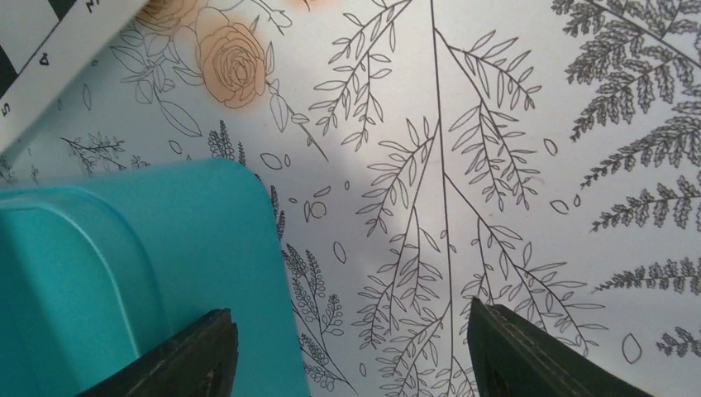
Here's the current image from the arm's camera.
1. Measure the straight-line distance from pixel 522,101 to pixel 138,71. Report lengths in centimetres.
13.4 centimetres or so.
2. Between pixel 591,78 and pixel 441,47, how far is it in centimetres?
That's roughly 3.8 centimetres.
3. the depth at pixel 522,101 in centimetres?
Around 9.3 centimetres.
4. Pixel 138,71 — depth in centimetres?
About 13.3 centimetres from the camera.
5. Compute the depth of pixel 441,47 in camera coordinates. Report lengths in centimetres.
Roughly 9.7 centimetres from the viewpoint.
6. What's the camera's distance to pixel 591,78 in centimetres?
Estimated at 8.7 centimetres.
